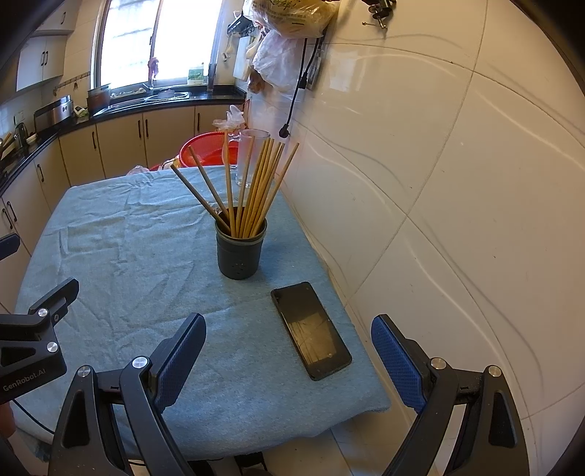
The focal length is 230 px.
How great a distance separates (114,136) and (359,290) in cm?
168.5

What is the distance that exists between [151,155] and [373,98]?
150.1 cm

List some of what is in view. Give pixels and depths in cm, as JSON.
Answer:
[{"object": "black phone", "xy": [310, 329], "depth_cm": 34.0}]

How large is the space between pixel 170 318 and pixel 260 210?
225mm

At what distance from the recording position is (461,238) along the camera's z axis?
0.27 m

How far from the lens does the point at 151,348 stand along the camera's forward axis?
266 millimetres

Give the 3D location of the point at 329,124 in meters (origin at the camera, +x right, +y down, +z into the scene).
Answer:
(0.113, -0.347, 0.526)

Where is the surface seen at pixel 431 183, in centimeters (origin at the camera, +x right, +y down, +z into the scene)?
(24.0, -11.6, 30.5)

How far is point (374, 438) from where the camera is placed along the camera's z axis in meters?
0.49

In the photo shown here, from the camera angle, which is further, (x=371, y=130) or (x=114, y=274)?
(x=371, y=130)

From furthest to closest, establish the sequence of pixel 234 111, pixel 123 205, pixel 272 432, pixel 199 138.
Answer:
pixel 234 111
pixel 199 138
pixel 123 205
pixel 272 432

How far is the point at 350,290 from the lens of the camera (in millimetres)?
569

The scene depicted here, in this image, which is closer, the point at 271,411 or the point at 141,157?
the point at 271,411

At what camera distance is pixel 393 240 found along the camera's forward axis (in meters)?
0.41

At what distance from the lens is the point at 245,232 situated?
36.4 centimetres

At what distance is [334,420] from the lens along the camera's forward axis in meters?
0.26

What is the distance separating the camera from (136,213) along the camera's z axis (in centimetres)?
44.1

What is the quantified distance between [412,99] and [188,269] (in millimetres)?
512
